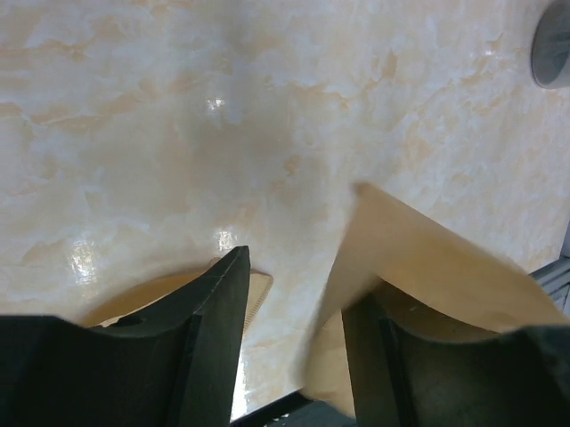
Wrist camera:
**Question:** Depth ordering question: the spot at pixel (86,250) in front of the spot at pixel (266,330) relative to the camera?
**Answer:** yes

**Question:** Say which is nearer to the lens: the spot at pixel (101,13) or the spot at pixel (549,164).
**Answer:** Should be the spot at pixel (101,13).

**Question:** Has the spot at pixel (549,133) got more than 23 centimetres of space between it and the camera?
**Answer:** yes

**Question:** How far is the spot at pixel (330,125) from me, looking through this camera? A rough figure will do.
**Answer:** The camera is 25 centimetres from the spot at pixel (330,125).

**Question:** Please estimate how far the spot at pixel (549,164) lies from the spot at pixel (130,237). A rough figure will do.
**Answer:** Best guess: 51 centimetres.

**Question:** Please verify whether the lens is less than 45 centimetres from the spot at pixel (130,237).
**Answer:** yes

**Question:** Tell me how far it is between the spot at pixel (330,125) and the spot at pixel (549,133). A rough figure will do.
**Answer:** About 35 centimetres, straight-line.

